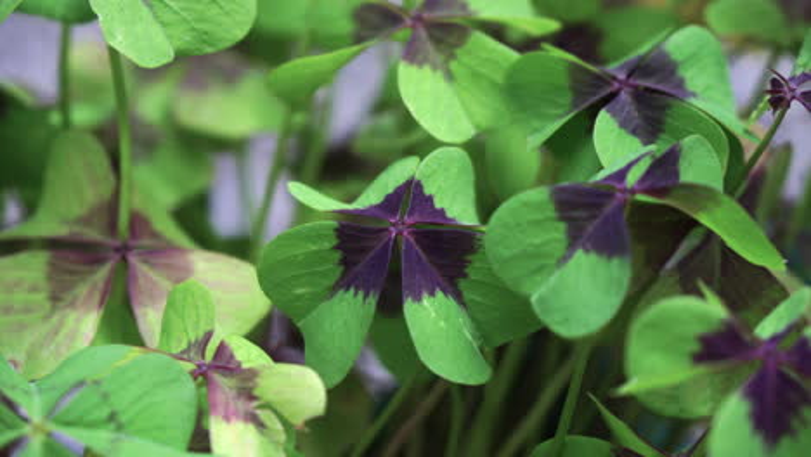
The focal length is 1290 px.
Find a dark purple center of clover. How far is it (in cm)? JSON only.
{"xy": [411, 241], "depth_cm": 28.1}
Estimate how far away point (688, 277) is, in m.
0.283
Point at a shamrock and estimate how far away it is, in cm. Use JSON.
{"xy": [603, 238], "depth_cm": 24.9}
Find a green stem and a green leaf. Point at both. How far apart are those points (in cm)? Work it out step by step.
Green stem: at (122, 144), depth ≈ 31.5 cm
Green leaf: at (136, 404), depth ≈ 24.3 cm
Gap in the image plane ≈ 5.7 cm
Depth gap = 31.5 - 24.3 = 7.2 cm
Distance = √(gap in the image plane² + depth gap²) = √(5.7² + 7.2²) = 9.2 cm
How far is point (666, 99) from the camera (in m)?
0.296
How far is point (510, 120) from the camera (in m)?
0.301
